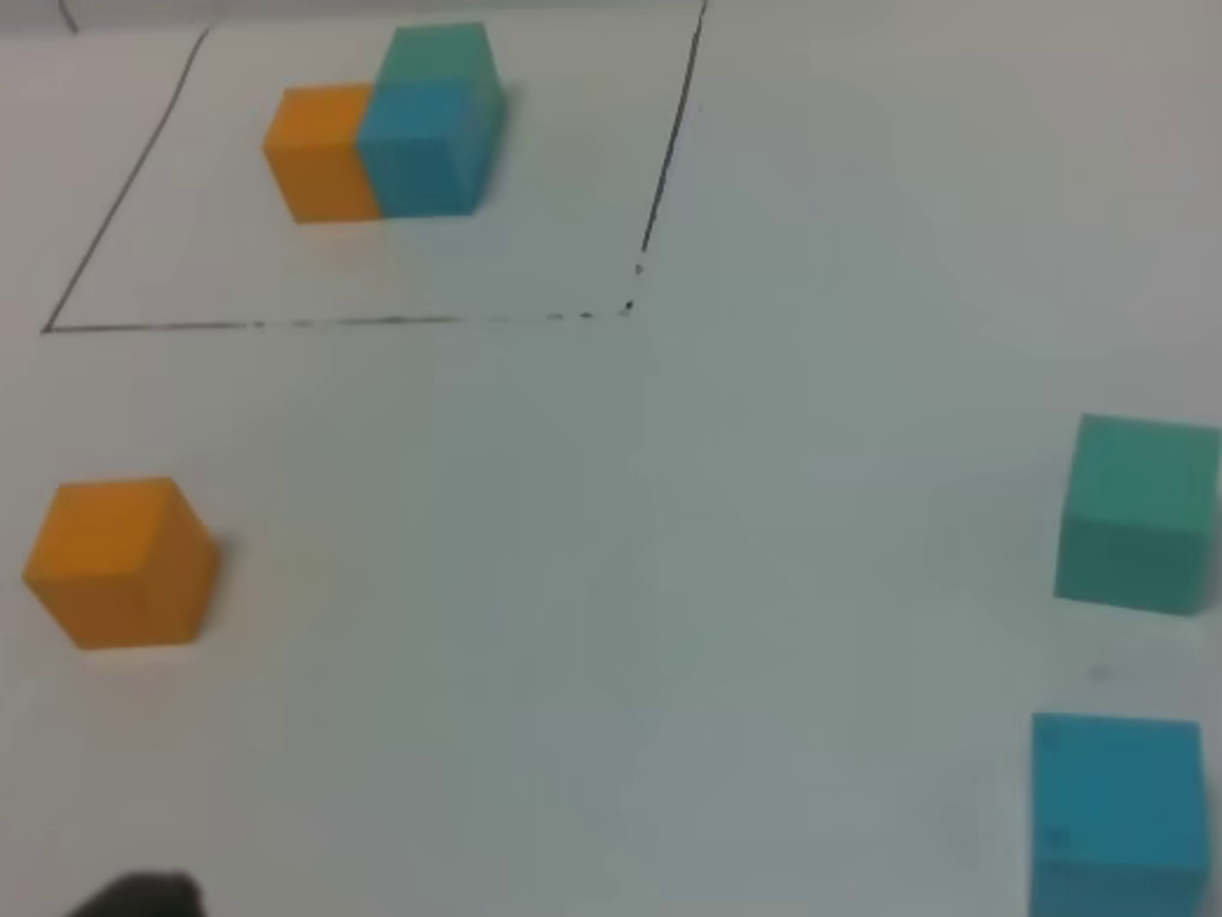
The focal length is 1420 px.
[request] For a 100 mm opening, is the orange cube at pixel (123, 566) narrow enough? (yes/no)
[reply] yes
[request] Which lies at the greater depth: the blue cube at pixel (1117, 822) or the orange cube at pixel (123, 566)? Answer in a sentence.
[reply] Of the pair the blue cube at pixel (1117, 822) and the orange cube at pixel (123, 566), the one farther out is the orange cube.
